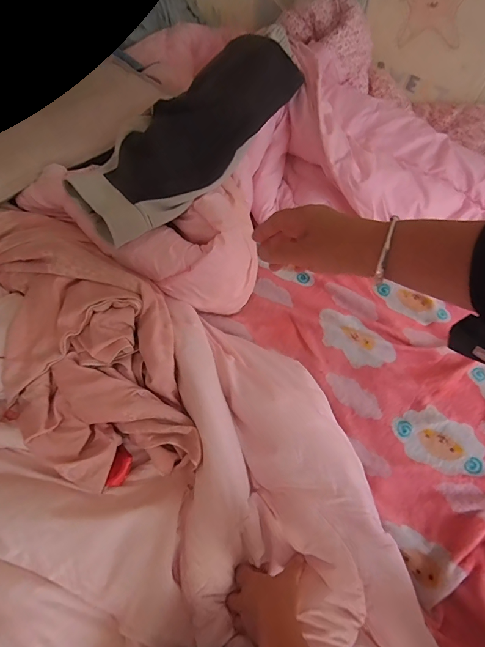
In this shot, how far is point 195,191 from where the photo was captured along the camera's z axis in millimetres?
595

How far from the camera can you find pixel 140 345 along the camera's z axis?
59.2 cm

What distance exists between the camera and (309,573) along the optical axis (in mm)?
507

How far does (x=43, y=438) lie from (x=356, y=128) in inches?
31.20

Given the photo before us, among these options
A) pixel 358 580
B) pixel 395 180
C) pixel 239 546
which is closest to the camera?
pixel 358 580

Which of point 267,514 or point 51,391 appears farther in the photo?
point 51,391

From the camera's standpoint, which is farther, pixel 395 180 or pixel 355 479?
pixel 395 180

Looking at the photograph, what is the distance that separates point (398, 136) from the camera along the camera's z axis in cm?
70.9

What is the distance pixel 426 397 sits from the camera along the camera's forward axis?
0.650 m

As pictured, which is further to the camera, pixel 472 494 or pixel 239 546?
pixel 472 494

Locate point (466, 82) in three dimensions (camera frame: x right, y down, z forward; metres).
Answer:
(0.508, -0.546, 0.817)

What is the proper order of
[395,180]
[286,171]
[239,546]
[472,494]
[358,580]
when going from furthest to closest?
[286,171]
[395,180]
[472,494]
[239,546]
[358,580]

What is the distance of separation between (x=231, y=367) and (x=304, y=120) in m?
0.466

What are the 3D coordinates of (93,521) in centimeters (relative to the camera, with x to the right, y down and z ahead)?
(-22.1, 29.5, 53.7)

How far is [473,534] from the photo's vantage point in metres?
0.545

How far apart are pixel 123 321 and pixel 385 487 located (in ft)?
1.678

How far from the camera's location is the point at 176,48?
1.016 m

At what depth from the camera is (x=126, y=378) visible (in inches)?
23.35

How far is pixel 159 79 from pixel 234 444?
832 millimetres

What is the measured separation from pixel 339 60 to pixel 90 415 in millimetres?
858

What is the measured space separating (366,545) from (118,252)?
584 millimetres

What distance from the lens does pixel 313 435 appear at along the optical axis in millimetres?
547

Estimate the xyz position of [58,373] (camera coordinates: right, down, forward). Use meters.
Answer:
(-0.308, 0.083, 0.603)
